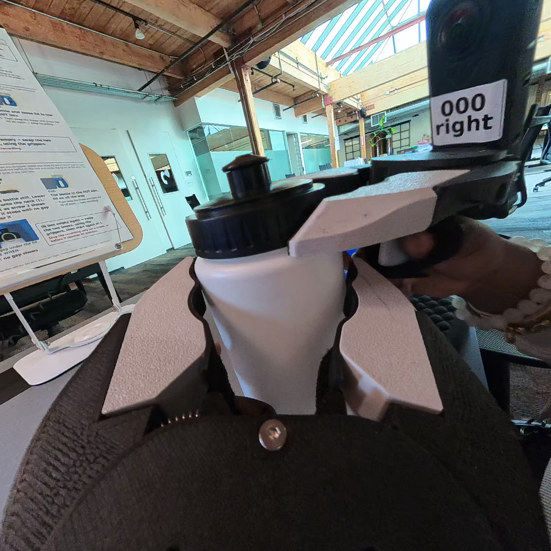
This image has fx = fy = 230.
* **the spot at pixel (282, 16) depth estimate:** 340.7 centimetres
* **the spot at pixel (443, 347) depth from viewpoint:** 7.3 centimetres
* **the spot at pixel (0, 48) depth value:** 41.9 centimetres
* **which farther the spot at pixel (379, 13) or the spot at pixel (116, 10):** the spot at pixel (379, 13)
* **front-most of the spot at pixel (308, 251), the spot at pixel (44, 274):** the spot at pixel (308, 251)
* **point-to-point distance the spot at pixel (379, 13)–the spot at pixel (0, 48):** 653.5 centimetres
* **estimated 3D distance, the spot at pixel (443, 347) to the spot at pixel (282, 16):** 508.9 centimetres
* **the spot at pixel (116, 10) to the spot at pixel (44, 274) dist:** 478.5 centimetres
